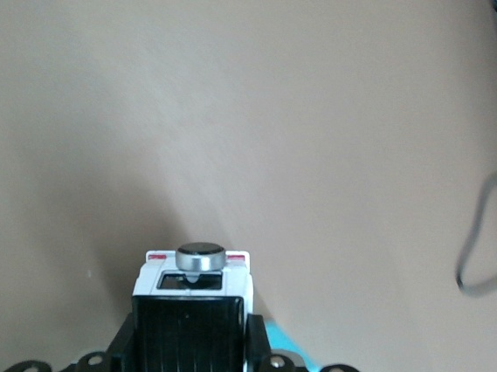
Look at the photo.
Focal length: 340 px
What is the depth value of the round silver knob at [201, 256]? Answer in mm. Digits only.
151

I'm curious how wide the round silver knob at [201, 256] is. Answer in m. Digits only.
0.02

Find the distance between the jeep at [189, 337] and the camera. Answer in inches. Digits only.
5

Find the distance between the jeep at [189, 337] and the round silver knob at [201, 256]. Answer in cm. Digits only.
3

